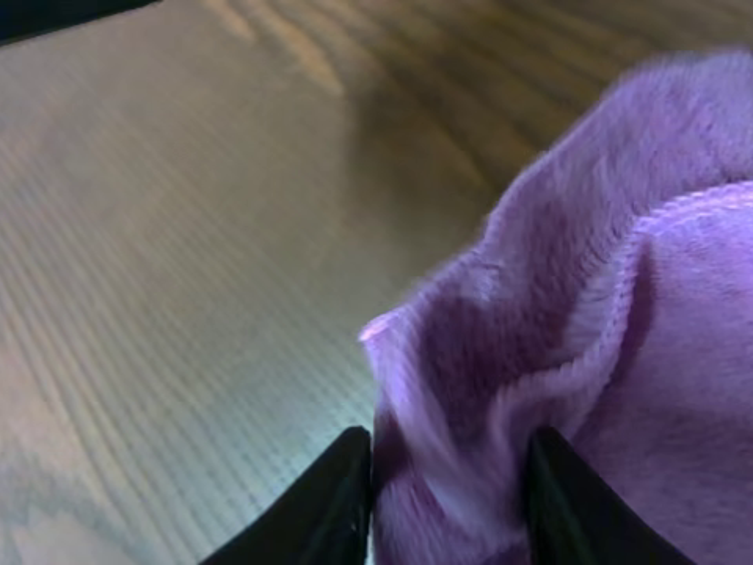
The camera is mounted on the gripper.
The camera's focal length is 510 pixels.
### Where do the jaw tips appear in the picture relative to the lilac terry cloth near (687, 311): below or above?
The jaw tips appear below the lilac terry cloth near (687, 311) in the picture.

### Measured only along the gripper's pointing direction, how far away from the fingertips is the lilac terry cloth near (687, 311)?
That'd be 4.3cm.

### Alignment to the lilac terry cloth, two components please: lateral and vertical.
Adjust 6.2cm to the right and 1.0cm up.

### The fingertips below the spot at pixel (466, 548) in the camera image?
No.

